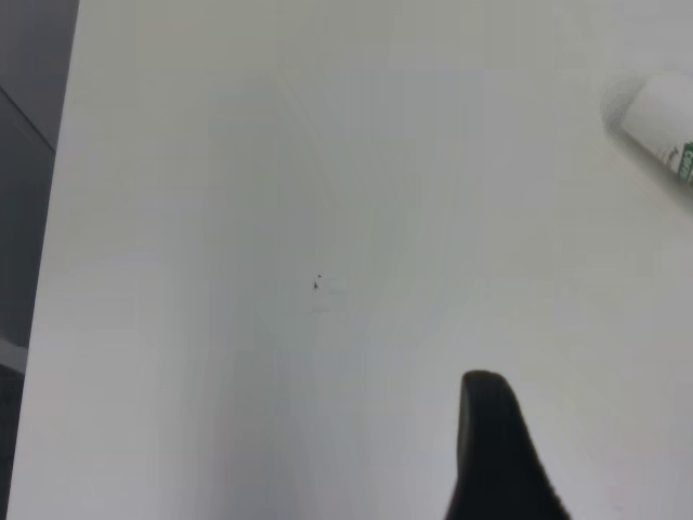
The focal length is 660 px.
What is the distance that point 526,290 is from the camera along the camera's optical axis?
1.695 feet

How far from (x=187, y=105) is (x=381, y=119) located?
0.171 metres

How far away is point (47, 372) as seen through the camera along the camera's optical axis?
507mm

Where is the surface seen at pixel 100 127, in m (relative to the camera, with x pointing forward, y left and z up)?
(0.582, 0.221, 0.123)

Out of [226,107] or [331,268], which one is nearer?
[331,268]

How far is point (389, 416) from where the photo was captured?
0.486m

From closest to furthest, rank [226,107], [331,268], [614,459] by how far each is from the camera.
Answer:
[614,459] → [331,268] → [226,107]

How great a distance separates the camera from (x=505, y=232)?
0.535m

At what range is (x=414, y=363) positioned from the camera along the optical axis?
0.499 meters

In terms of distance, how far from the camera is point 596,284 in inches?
20.35

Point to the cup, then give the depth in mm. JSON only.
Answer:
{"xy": [661, 128], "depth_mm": 529}

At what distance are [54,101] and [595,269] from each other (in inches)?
33.52

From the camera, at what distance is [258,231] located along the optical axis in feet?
1.779

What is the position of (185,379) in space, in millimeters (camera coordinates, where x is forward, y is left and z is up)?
(501, 126, -84)

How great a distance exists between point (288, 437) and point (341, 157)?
0.235 meters

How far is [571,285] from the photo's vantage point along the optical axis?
51.7 cm

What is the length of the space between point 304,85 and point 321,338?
233 millimetres

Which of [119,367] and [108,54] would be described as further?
[108,54]
